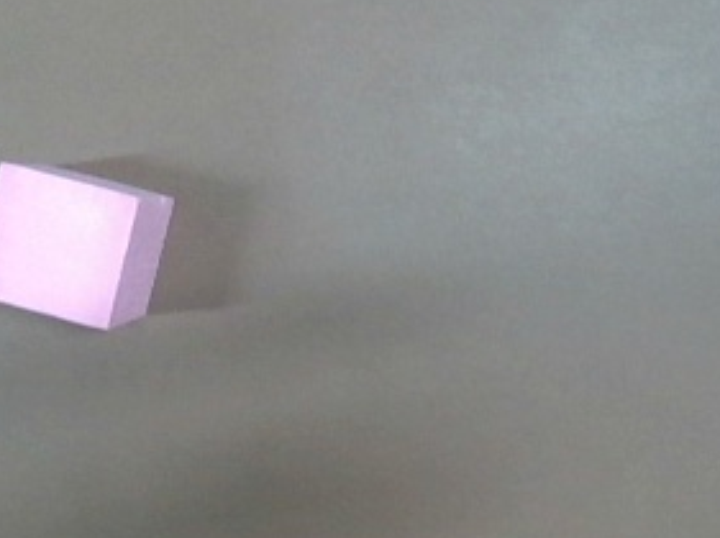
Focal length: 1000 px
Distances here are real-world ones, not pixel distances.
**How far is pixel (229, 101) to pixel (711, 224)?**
About 9.3 inches, straight-line.

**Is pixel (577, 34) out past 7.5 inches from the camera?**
Yes.

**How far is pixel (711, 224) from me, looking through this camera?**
It's 18.1 inches away.

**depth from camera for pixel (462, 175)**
Somewhere near 18.5 inches.

